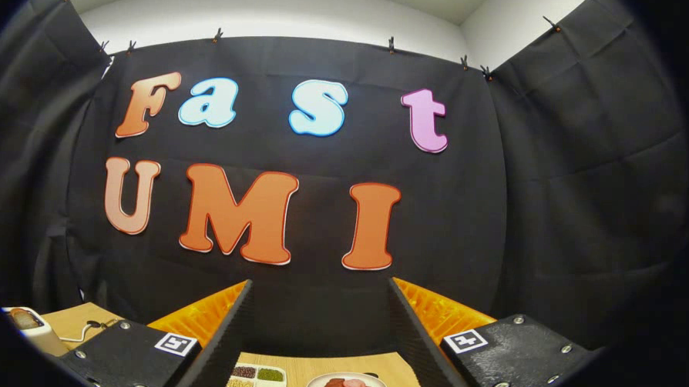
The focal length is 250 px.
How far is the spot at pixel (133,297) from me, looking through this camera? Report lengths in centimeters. The camera is 61.8cm from the spot at pixel (133,297).
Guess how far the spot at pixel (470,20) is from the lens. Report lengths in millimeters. 1592mm, roughly.
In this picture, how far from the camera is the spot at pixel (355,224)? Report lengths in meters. Somewhere near 0.714m.
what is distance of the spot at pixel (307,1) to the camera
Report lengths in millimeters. I'd say 1449mm.
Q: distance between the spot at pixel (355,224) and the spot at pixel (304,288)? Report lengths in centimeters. Approximately 26.1cm.
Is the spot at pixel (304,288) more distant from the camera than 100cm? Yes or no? no
